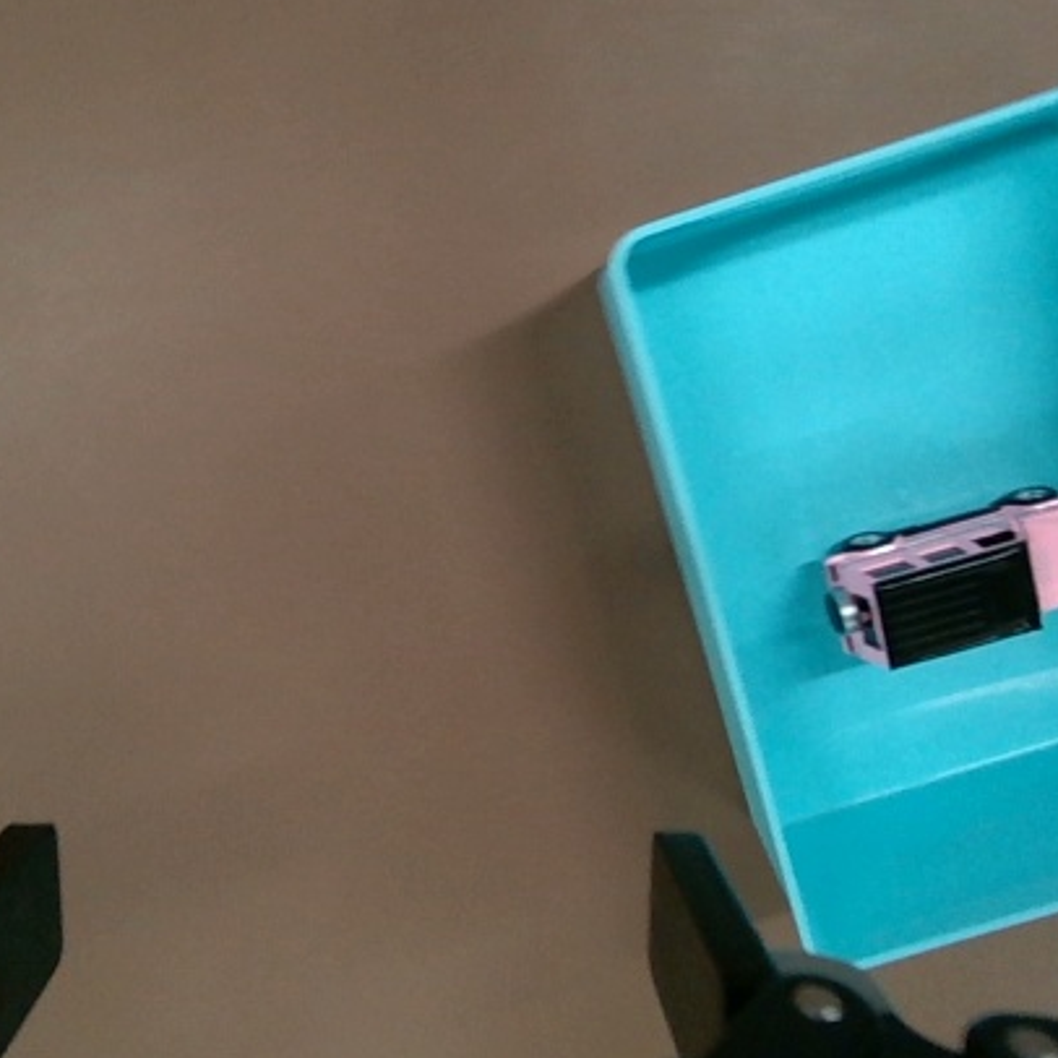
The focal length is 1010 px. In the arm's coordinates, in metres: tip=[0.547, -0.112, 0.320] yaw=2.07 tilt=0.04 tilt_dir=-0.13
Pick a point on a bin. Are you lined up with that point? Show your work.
Bin: pixel (684, 535)
Going straight down, the gripper lands at: (417, 509)
Gap right in the picture ≈ 0.115 m
Gap up in the picture ≈ -0.005 m
Picture right, in the arm's axes = (cos(yaw), sin(yaw)) = (cos(2.07), sin(2.07)) = (-0.479, 0.878)
Picture up, in the arm's axes = (-sin(yaw), cos(yaw)) = (-0.878, -0.479)
Move = gap right * picture right + gap up * picture up = 0.115 * (-0.479, 0.878) + (-0.005) * (-0.878, -0.479) = (-0.051, 0.103) m
New position = tip + move = (0.547, -0.112) + (-0.051, 0.103) = (0.496, -0.009) m
Distance to move = sqrt((-0.051)^2 + 0.103^2) = 0.115 m
Lined up (within 0.02 m)? 0.115 >= 0.02, so no
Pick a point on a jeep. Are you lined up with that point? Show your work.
Jeep: pixel (965, 582)
Going straight down, the gripper lands at: (417, 509)
Gap right in the picture ≈ 0.240 m
Gap up in the picture ≈ -0.027 m
Picture right, in the arm's axes = (cos(yaw), sin(yaw)) = (cos(2.07), sin(2.07)) = (-0.479, 0.878)
Picture up, in the arm's axes = (-sin(yaw), cos(yaw)) = (-0.878, -0.479)
Move = gap right * picture right + gap up * picture up = 0.240 * (-0.479, 0.878) + (-0.027) * (-0.878, -0.479) = (-0.091, 0.224) m
New position = tip + move = (0.547, -0.112) + (-0.091, 0.224) = (0.456, 0.112) m
Distance to move = sqrt((-0.091)^2 + 0.224^2) = 0.242 m
Lined up (within 0.02 m)? 0.242 >= 0.02, so no
